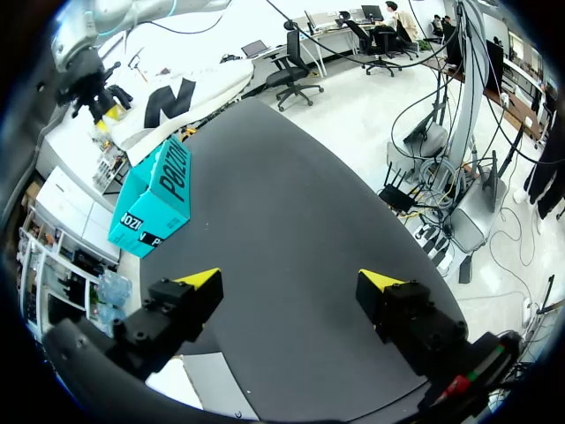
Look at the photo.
1. From the surface at (279, 95), how far is the surface at (224, 234) (inches)? Tell me briefly.
Straight line: 101.7 in.
2. Where along the depth axis is the surface at (269, 300), counting from the camera (inches)? Tell me briefly.
Close to 11.6 in.
3. Compare the depth of the surface at (391, 188) and the surface at (224, 234); which is closer to the camera? Answer in a sentence.
The surface at (224, 234) is the nearer one.
4. Who's farther from the camera here, the surface at (292, 67) or the surface at (135, 194)? Answer in a sentence.
The surface at (292, 67) is deeper.
5. Need to know if the surface at (279, 95) is further from the camera than the surface at (320, 309). Return a boolean.
true
6. how far the surface at (135, 194) from the surface at (269, 300)
Report lengths in inches. Answer in a sentence.
I get 28.6 in.
